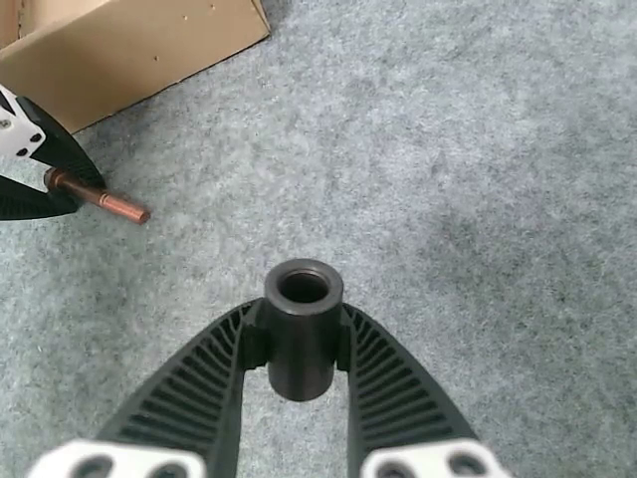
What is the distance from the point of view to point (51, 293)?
26.8 centimetres

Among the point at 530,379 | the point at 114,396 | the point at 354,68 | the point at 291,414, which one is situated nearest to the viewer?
the point at 530,379

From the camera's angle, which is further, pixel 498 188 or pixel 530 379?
pixel 498 188

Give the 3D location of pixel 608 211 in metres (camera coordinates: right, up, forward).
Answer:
(0.124, 0.012, 0.199)

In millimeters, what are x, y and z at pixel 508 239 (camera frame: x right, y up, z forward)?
(83, 0, 207)

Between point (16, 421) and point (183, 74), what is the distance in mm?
225

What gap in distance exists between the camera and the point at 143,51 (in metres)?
0.26

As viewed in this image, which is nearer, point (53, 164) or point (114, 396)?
point (114, 396)

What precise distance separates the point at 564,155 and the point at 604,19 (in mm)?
78

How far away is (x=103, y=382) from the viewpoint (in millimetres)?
241

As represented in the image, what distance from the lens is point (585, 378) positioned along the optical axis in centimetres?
18.3

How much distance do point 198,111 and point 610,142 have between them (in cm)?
22.5

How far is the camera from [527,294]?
0.649ft

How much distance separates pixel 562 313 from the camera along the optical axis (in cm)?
19.2

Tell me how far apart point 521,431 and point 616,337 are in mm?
55

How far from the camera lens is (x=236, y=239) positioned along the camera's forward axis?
245 mm

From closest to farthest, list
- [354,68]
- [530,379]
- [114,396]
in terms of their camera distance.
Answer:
[530,379]
[114,396]
[354,68]

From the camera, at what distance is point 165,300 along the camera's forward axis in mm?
246

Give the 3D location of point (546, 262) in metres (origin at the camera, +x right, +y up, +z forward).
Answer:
(0.097, -0.010, 0.199)

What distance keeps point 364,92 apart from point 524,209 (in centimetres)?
10.7

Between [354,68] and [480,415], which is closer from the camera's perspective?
[480,415]

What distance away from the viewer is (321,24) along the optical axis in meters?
0.27

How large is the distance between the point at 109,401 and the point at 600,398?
0.760 ft
